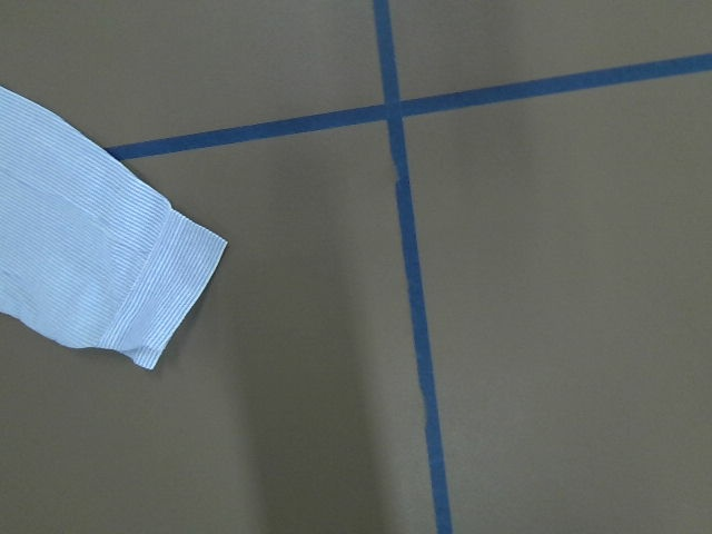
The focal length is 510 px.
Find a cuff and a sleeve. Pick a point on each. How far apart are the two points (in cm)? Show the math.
Cuff: at (184, 258), depth ≈ 34.7 cm
Sleeve: at (105, 267), depth ≈ 35.3 cm
Gap in the image plane ≈ 5.6 cm
Depth gap = 35.3 − 34.7 = 0.6 cm
Distance = √(gap in the image plane² + depth gap²) = √(5.6² + 0.6²) = 5.6 cm
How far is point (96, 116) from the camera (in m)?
0.349
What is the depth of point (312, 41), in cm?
33.2
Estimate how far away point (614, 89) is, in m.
0.315
